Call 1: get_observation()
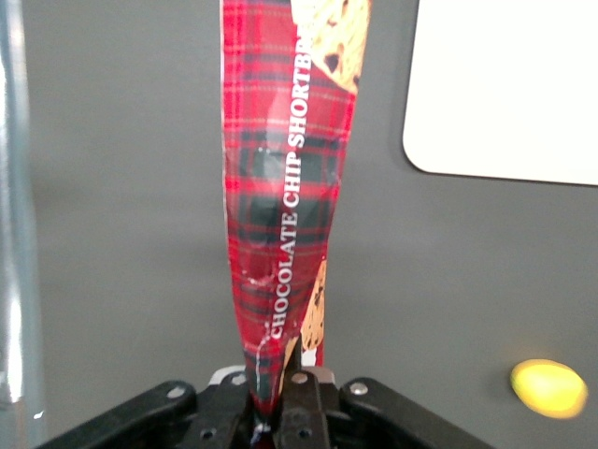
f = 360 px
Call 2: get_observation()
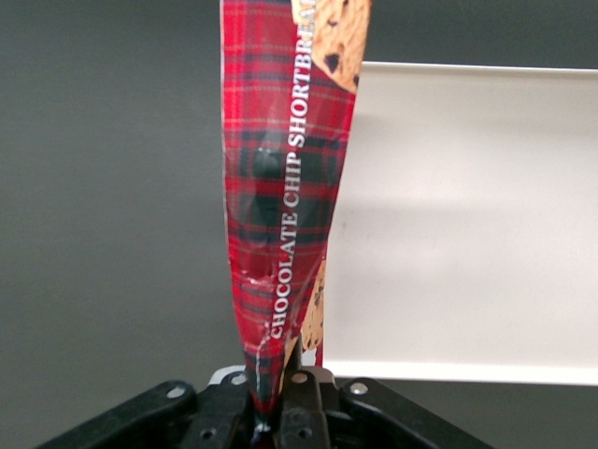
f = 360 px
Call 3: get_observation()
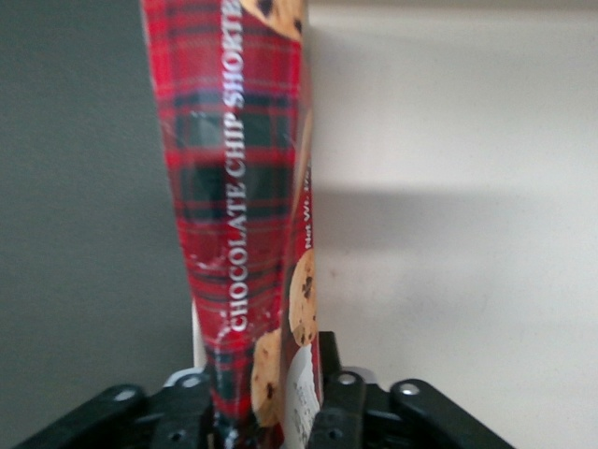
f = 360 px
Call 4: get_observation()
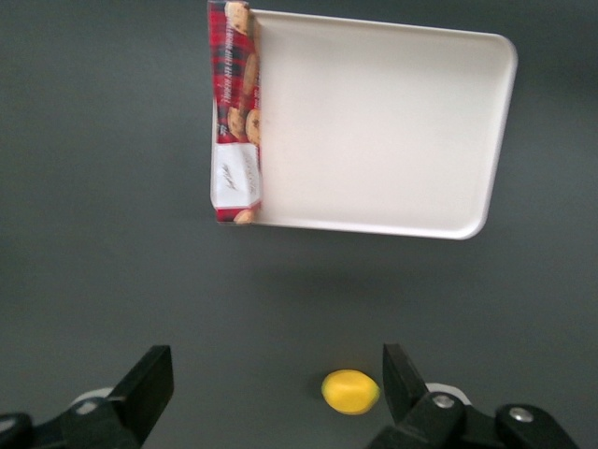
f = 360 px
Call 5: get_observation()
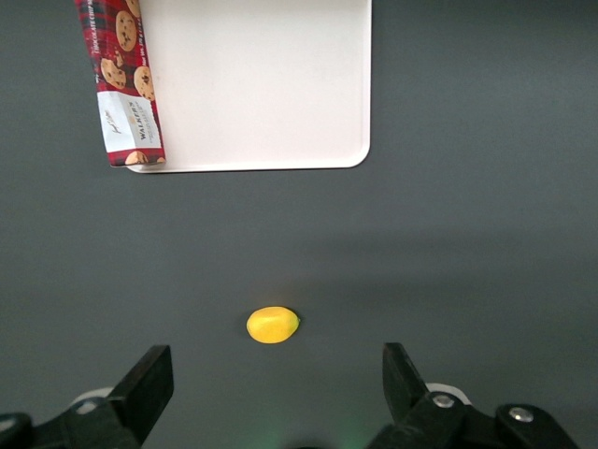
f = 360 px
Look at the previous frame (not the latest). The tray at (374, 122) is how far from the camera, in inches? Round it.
19
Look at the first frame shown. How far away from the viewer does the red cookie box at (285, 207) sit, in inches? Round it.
3
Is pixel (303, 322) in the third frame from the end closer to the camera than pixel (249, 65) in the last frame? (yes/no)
yes
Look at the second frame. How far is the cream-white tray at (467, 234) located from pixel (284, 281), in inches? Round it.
10
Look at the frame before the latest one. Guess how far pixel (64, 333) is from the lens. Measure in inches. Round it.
22
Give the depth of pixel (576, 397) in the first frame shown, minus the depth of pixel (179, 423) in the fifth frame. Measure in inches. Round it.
-9
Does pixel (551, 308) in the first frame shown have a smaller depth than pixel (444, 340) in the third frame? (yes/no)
no
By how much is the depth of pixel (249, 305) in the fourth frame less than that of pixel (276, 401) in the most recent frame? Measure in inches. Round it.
4
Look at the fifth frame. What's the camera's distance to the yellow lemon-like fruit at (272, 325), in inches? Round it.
23
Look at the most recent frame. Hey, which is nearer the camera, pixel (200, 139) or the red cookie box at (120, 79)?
red cookie box at (120, 79)
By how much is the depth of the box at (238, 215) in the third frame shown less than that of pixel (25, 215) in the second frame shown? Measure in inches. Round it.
10
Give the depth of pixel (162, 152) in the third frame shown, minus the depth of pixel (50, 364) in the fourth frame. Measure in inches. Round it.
-15
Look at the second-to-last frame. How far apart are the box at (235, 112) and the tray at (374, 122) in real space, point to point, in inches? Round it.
7
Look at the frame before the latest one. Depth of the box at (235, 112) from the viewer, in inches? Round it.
16
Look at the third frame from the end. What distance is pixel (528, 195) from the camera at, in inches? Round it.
7
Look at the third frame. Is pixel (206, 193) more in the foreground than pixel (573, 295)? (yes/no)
yes
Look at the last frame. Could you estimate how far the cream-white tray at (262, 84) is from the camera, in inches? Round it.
21
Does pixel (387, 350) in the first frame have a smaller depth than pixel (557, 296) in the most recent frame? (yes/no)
yes
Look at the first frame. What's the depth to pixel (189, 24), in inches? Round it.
15
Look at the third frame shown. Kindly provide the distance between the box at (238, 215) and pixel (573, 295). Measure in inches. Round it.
8
